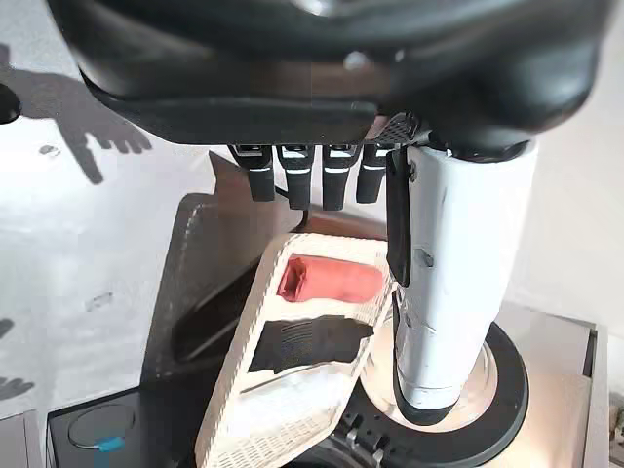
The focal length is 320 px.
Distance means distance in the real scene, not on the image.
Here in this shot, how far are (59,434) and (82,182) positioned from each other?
0.414 m

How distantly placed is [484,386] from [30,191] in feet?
2.849

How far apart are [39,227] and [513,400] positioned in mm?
885

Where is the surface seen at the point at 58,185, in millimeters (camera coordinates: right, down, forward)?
(-420, -71, 505)

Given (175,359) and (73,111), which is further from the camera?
(175,359)

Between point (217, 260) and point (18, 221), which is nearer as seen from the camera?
point (18, 221)

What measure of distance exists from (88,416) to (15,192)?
39.6 cm

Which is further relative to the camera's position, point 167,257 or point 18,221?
point 167,257

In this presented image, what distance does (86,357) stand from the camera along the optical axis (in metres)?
0.577

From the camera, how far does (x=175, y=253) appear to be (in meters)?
0.677

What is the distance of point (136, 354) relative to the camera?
25.37 inches

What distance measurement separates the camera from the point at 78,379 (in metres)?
0.572

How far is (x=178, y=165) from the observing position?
65.1 cm

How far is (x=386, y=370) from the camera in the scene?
688mm

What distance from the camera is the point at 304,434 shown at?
23.62 inches

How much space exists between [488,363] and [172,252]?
71.5 centimetres

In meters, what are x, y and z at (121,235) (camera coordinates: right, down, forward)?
(-0.375, 0.011, 0.598)

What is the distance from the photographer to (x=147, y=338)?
2.159ft

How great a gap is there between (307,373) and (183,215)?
0.409 metres

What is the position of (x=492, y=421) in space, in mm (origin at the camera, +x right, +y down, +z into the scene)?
(317, 352, 578)

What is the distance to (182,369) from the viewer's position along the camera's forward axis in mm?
703
